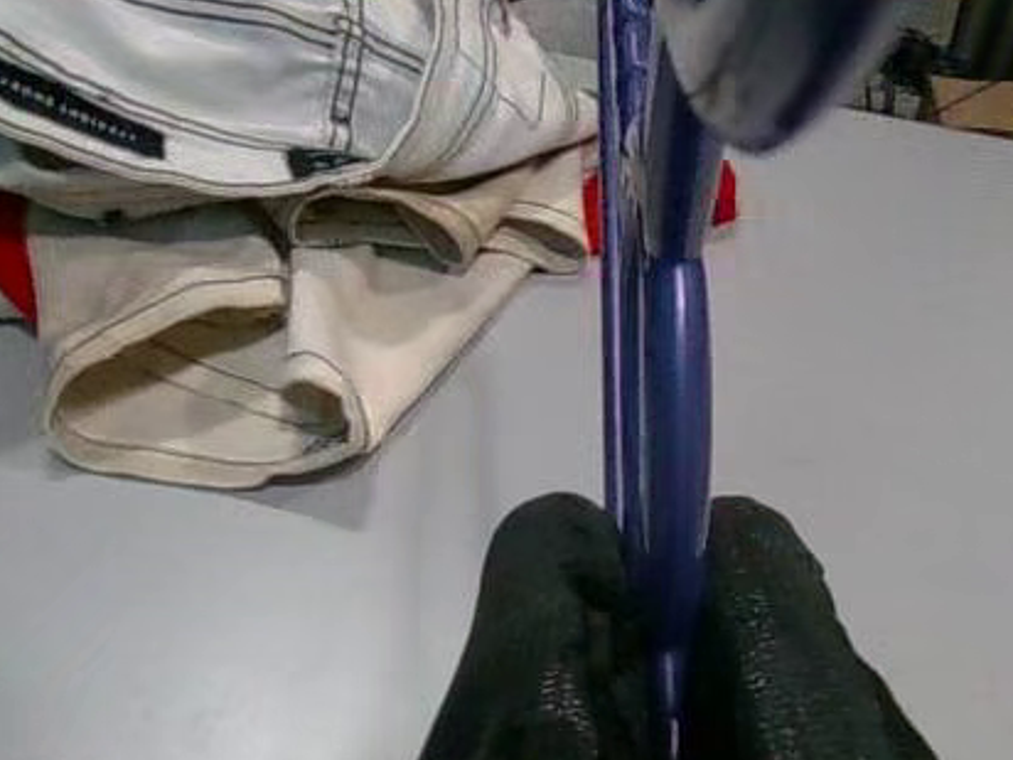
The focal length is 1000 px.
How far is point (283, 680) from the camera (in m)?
0.253
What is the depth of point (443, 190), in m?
0.399
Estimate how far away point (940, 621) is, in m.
0.298
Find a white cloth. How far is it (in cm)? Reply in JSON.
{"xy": [220, 362], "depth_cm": 33.6}
